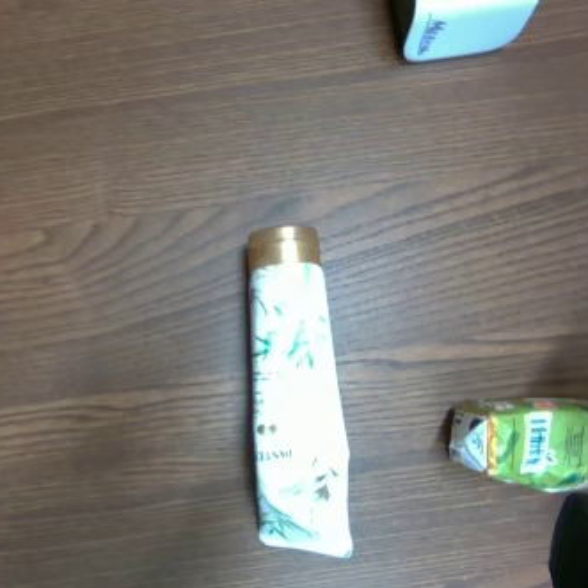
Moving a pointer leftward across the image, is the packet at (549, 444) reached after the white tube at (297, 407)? no
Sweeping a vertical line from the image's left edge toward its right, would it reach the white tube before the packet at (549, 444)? yes
